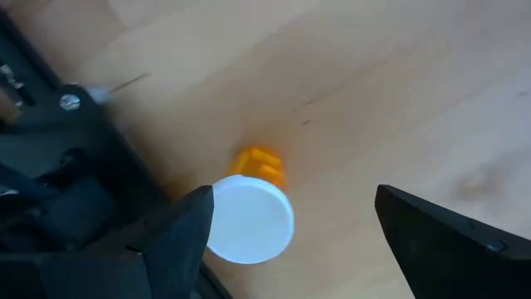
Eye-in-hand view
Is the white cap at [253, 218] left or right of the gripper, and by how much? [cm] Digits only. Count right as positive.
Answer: -1.7
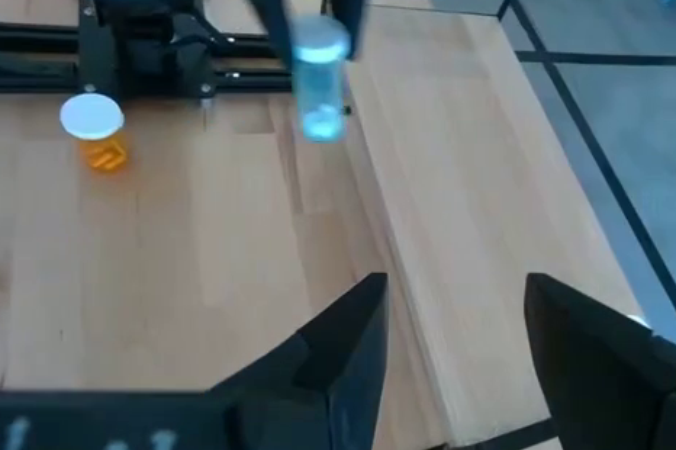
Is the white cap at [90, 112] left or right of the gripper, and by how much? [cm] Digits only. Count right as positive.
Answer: -28.6
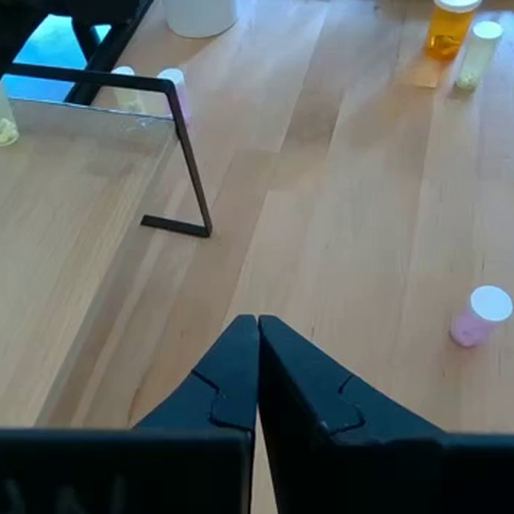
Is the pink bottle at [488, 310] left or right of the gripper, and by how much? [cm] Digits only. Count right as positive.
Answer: +17.4
